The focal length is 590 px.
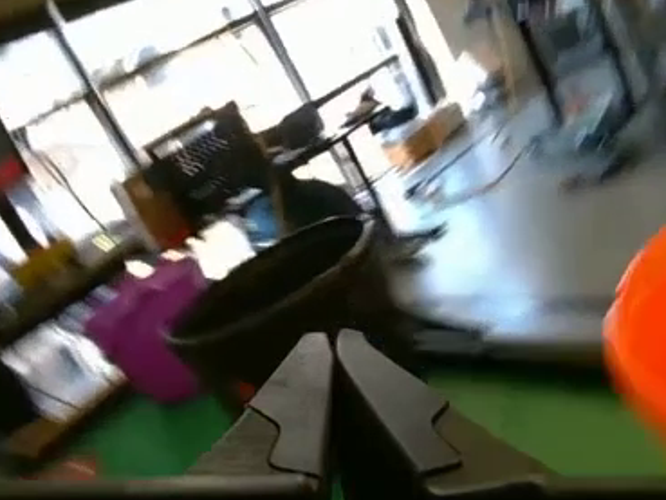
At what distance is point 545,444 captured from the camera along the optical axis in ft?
1.141

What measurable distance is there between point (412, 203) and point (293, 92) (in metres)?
1.336

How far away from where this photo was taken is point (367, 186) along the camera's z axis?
11.832 feet

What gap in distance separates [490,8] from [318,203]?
7.254ft

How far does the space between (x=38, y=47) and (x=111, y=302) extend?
361.4 cm

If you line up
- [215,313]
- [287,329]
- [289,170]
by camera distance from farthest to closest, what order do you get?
[289,170]
[215,313]
[287,329]

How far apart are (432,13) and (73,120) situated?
2779 millimetres

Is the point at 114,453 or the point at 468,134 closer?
the point at 114,453

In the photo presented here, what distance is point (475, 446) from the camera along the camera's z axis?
0.215 feet

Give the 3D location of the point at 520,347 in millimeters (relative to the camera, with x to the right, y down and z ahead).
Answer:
(129, 68, 419)

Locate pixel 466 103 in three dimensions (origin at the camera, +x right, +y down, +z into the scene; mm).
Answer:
(1045, -1160, 4770)

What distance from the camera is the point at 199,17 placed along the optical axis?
13.879ft

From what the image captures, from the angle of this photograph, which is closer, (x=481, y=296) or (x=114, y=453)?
(x=114, y=453)

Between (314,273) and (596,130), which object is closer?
(314,273)

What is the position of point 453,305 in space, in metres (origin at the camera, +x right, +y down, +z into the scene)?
(0.511, 0.241, 2.567)

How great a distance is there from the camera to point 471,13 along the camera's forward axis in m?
4.287

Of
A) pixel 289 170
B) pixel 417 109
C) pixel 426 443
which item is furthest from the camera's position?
pixel 417 109

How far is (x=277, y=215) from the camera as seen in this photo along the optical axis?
2983mm

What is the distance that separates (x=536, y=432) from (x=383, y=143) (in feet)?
13.955

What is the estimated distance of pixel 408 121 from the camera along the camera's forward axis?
15.376 feet

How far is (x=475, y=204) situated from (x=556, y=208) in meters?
0.696

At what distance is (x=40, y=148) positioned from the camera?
3.605 meters

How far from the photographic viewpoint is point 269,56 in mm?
4487
